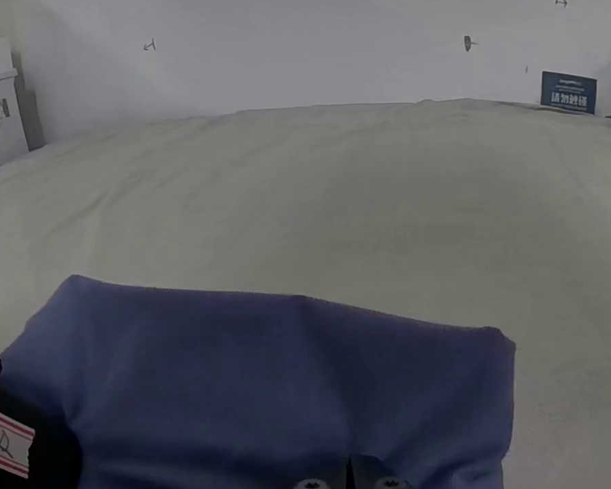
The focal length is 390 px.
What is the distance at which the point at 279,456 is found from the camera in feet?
0.38

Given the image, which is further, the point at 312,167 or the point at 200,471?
the point at 312,167

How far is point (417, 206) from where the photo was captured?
0.30 metres

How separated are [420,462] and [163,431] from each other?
9.4 cm

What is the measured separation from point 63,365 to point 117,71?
1363 millimetres

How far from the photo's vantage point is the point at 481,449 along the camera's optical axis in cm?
10.6

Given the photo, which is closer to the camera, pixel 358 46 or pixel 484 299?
pixel 484 299

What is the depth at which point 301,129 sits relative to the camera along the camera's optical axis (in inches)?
24.32

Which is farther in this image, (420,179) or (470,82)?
(470,82)

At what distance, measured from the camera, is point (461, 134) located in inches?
20.24

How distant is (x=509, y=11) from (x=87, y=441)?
3.961ft

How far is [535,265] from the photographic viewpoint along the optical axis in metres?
0.22

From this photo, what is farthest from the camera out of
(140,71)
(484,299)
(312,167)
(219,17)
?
(140,71)

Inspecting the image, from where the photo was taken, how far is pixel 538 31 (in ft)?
2.79

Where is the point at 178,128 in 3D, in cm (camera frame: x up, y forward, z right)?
(27.3, 85.8, -29.7)

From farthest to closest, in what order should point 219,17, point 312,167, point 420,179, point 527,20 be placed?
point 219,17 → point 527,20 → point 312,167 → point 420,179

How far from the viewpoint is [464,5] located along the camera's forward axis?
88.0cm

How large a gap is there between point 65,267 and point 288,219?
0.19 metres

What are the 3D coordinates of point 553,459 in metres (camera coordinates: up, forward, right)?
(-0.078, 0.107, 0.090)

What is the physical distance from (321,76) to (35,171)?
782mm

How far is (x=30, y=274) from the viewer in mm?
282

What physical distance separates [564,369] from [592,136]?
1.853 feet

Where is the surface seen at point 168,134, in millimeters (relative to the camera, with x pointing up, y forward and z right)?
(234, 775, -290)
